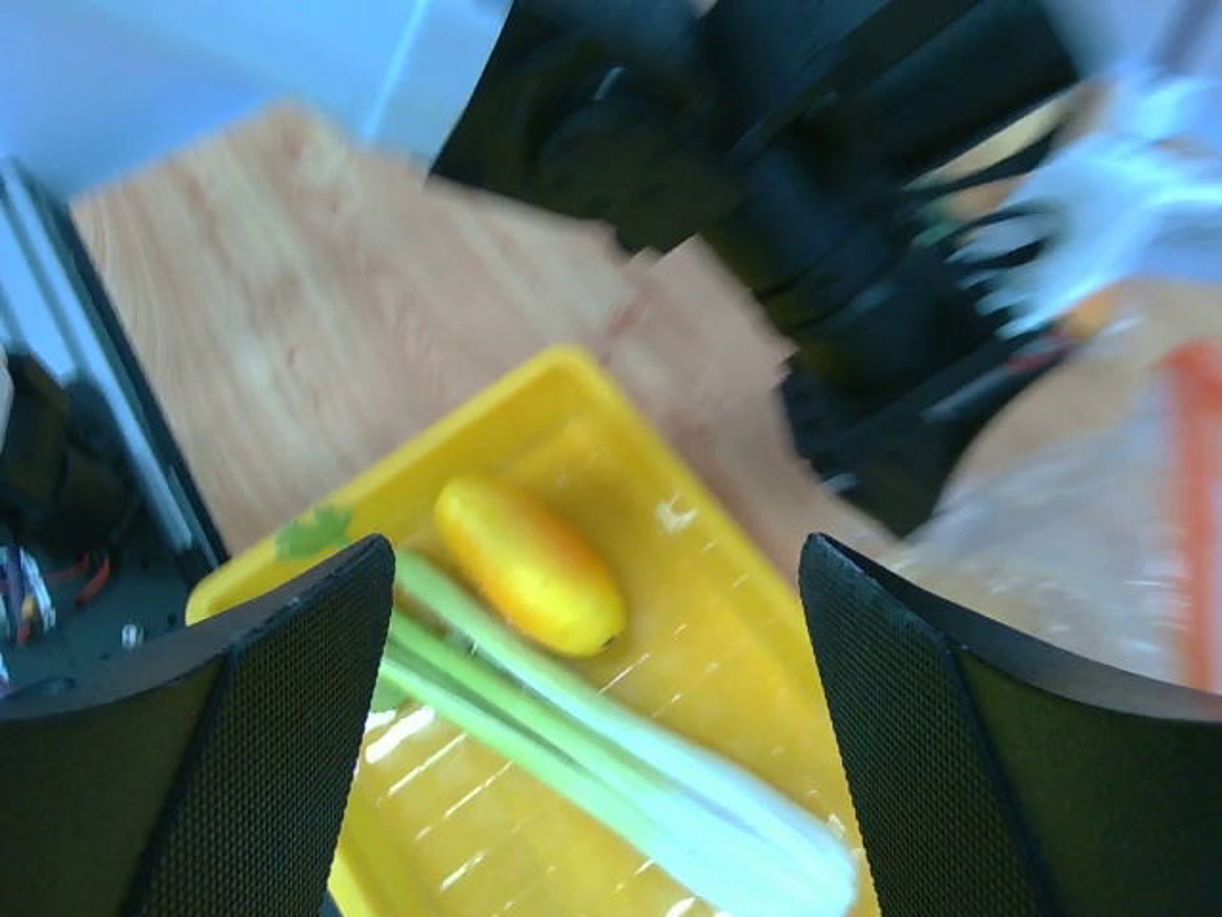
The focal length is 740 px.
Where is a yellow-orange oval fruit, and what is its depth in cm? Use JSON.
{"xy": [520, 553], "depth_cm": 38.8}
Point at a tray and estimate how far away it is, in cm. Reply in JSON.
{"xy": [451, 831], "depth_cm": 37.5}
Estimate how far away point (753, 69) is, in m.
0.19
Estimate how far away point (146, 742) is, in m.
0.07
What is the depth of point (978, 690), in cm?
8.2
